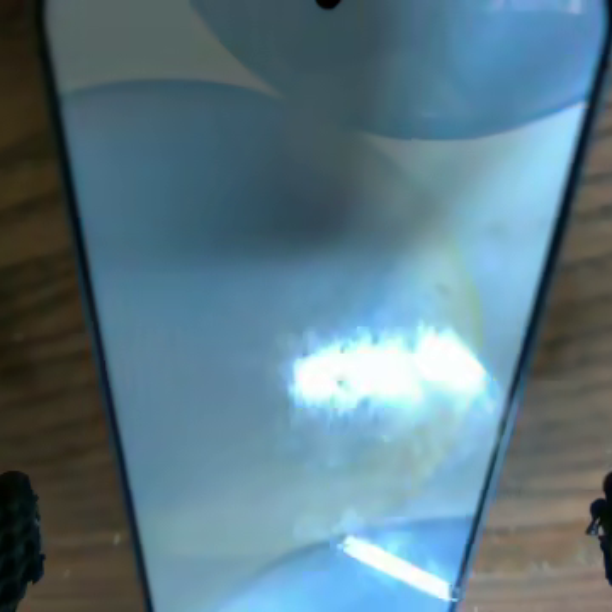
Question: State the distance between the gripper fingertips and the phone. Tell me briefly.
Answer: 59 mm away.

